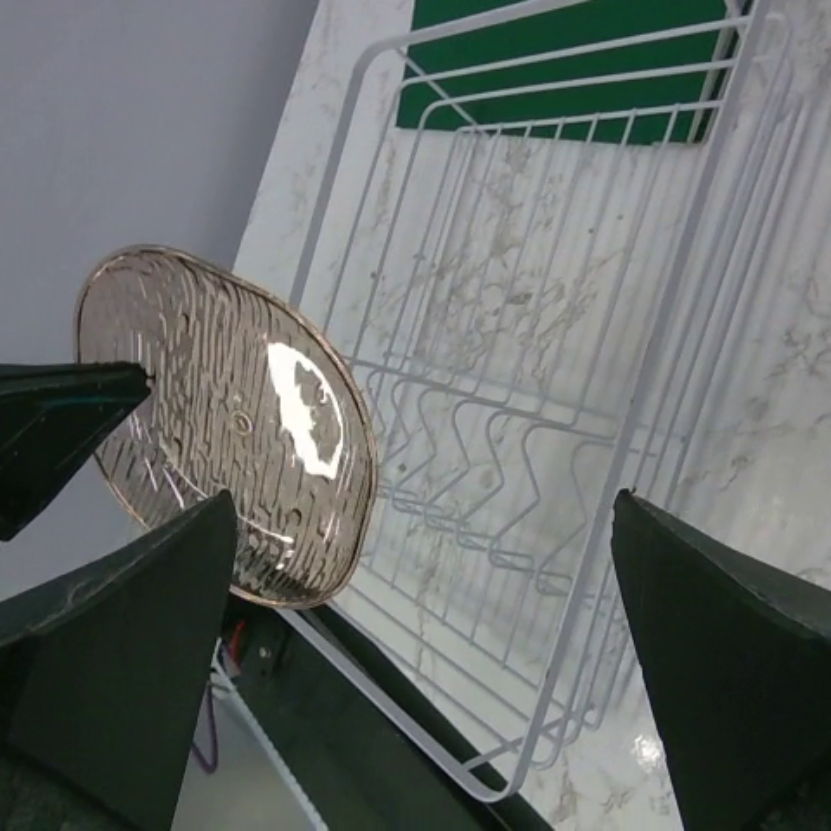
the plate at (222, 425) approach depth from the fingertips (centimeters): 10
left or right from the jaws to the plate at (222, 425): left
